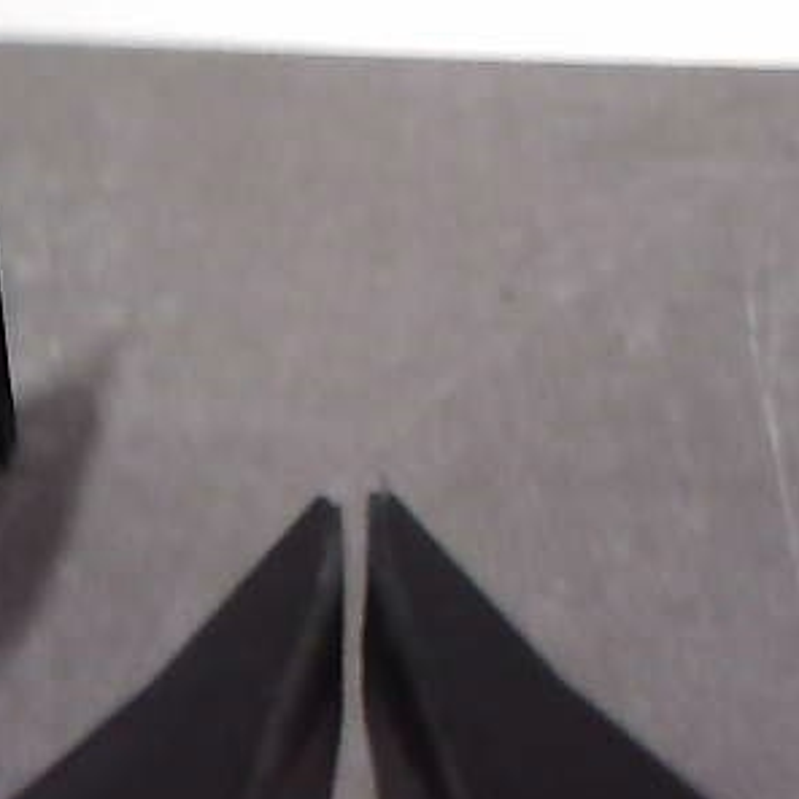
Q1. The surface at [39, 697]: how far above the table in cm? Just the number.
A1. 0.0

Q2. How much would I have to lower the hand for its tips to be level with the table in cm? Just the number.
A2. 14.8

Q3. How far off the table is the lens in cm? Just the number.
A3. 23.1

